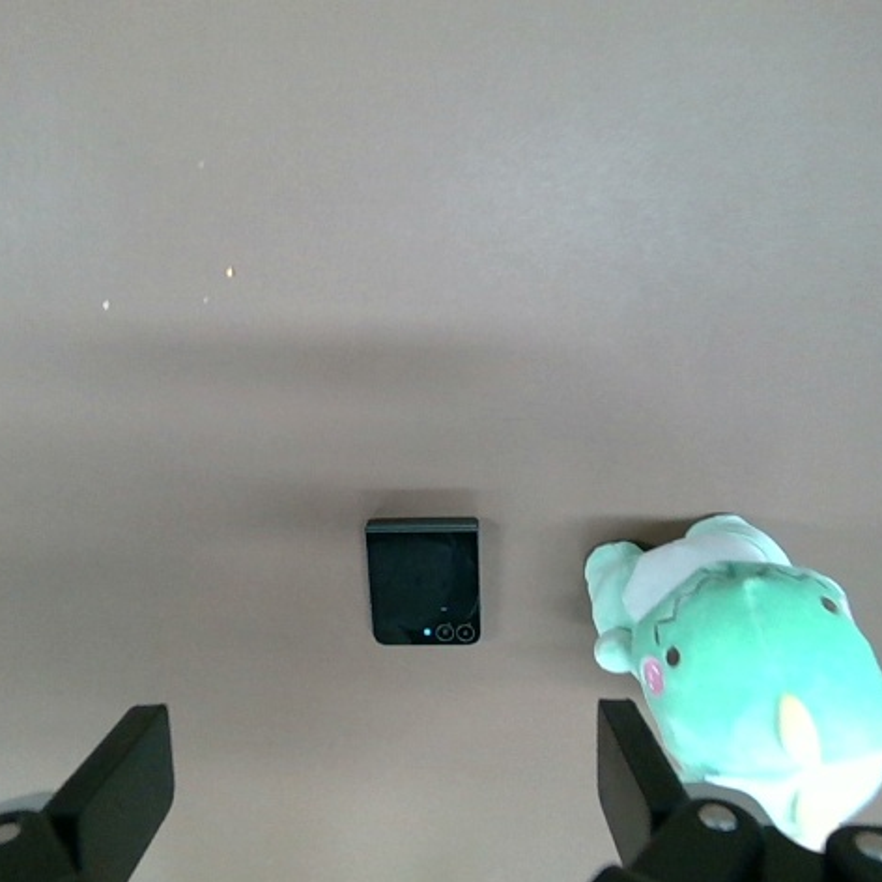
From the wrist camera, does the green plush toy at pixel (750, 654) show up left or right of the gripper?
Right

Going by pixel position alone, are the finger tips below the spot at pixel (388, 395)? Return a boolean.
True

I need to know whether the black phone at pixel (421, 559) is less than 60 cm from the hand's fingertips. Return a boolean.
True

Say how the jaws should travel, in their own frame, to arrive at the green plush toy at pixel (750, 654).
Right 13.8 cm, down 3.5 cm, forward 11.6 cm

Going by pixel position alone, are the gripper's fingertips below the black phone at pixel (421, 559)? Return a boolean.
True

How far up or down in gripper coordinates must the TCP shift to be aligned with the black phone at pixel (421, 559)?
Down 4.1 cm

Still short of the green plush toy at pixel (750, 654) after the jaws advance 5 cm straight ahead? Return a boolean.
True

